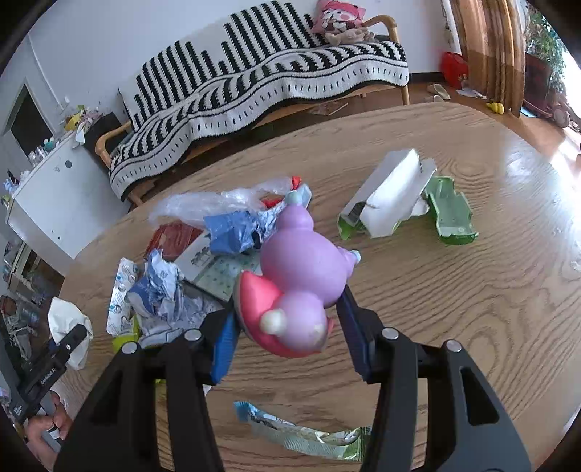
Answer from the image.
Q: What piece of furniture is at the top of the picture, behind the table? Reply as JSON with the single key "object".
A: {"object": "bench"}
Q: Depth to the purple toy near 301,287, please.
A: 0.111 m
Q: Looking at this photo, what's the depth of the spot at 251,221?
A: 0.171 m
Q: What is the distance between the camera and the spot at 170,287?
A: 0.147 m
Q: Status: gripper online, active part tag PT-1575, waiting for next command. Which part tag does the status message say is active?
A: The active part tag is PT-1575.
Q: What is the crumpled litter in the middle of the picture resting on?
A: On the wooden table.
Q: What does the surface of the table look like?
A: The table has a brown wood-grain surface.
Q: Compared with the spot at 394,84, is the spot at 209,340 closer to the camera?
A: yes
